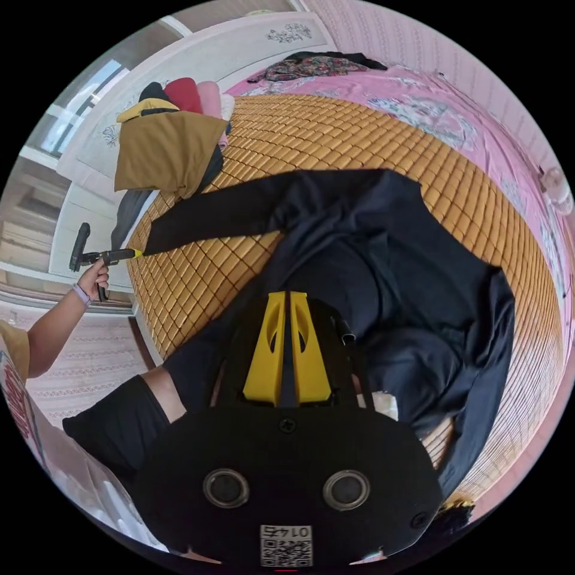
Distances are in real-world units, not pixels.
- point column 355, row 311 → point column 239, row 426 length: 7 inches
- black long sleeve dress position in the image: column 383, row 269
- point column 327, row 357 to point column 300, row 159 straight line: 13 inches
